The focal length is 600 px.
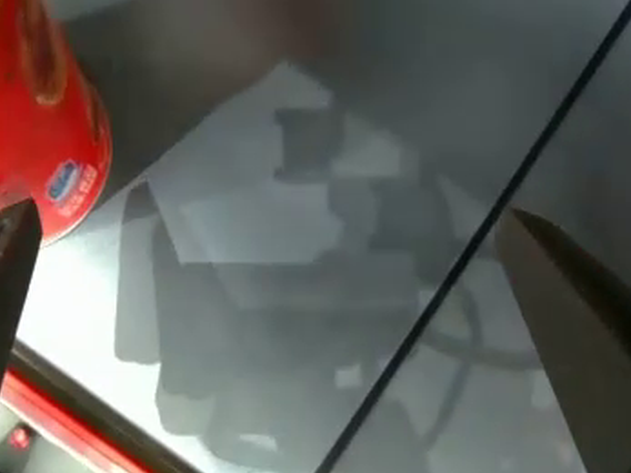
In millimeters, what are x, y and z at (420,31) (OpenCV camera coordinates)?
(38, -75, 224)

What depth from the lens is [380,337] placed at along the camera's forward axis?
20.5cm

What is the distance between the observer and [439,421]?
0.204 meters

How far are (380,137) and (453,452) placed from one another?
109mm

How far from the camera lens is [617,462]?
0.093m

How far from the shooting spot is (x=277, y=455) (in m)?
0.193

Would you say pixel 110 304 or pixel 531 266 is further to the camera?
pixel 110 304

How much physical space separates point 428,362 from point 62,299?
0.407 ft

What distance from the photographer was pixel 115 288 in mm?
190

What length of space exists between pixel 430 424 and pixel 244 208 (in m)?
0.095

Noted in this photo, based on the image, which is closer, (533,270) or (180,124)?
(533,270)

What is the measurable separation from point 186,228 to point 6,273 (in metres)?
0.103

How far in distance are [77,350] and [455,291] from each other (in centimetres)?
12.9

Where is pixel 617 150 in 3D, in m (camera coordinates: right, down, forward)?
(0.108, -0.031, 0.232)

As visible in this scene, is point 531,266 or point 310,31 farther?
point 310,31

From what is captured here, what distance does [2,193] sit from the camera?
0.420ft

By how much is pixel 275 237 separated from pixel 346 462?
0.078 metres

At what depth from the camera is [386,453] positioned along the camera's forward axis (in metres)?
0.200

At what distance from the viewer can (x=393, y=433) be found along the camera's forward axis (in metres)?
0.201

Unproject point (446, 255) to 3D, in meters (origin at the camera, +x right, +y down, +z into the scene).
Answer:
(0.044, 0.007, 0.214)

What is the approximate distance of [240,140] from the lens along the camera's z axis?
8.07 inches
